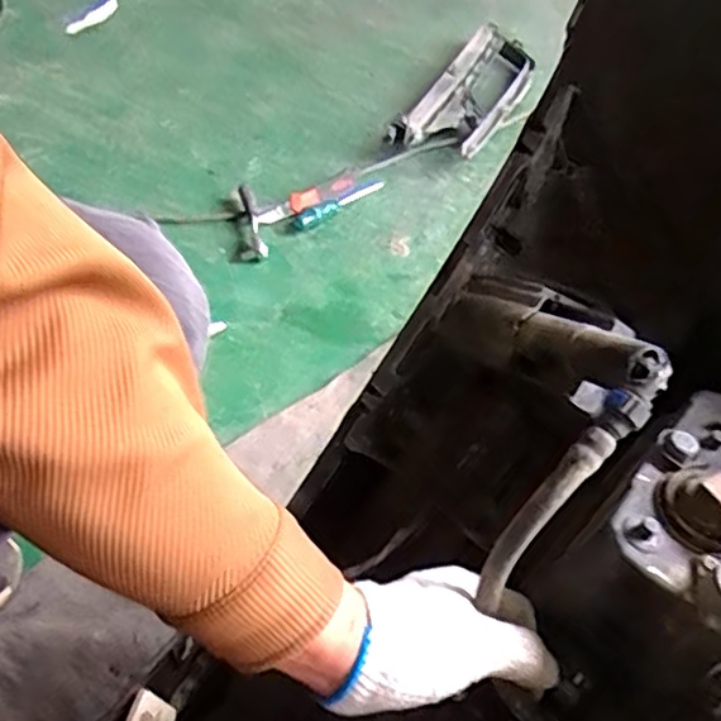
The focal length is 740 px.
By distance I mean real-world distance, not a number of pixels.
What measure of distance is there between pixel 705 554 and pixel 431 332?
0.24m

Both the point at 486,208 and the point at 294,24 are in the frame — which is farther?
the point at 294,24

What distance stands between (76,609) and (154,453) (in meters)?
0.39

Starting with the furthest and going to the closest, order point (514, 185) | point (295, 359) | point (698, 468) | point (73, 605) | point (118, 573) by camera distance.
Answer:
point (295, 359) > point (73, 605) > point (514, 185) > point (698, 468) > point (118, 573)

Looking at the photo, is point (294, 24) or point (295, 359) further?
point (294, 24)

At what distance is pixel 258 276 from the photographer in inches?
39.74

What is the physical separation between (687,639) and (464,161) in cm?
95.0

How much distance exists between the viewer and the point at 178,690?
0.54 m

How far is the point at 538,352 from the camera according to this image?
46.6cm

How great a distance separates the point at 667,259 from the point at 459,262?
23.9cm

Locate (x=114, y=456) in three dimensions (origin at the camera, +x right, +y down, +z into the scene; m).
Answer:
(-0.111, 0.043, 0.332)

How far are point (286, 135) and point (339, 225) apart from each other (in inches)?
10.12

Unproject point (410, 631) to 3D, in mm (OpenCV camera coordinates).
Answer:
(28, 151, 412)

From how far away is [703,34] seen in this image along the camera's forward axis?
21.12 inches

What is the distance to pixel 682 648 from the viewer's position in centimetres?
39.6

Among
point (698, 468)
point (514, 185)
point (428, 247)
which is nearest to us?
point (698, 468)

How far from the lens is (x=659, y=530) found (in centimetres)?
40.2

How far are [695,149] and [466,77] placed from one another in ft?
2.73

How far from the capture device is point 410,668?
15.69 inches

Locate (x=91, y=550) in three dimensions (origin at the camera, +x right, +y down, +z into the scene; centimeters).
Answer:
(-12.9, 9.1, 35.5)

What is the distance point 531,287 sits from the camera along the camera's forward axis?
0.51 meters

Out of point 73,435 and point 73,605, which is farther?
point 73,605

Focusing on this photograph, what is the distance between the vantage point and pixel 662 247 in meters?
0.67
